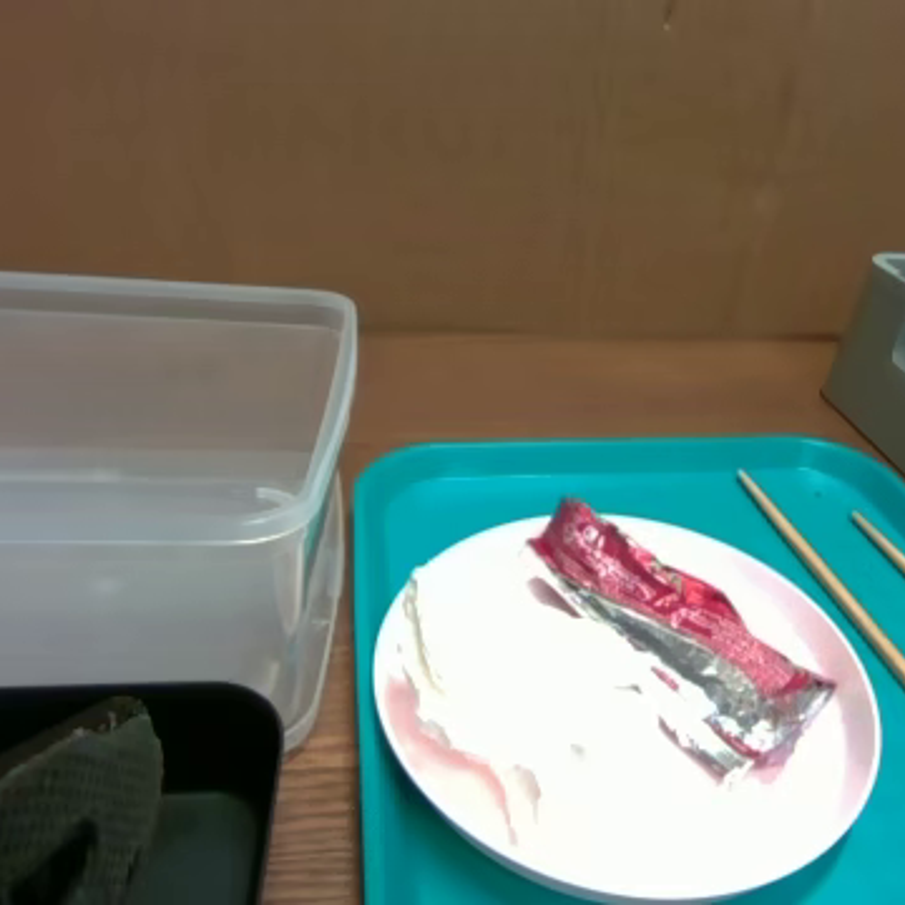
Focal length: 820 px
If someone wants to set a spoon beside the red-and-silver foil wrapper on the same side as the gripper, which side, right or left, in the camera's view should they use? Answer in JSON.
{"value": "left"}

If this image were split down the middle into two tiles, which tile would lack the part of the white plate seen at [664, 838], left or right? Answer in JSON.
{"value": "left"}

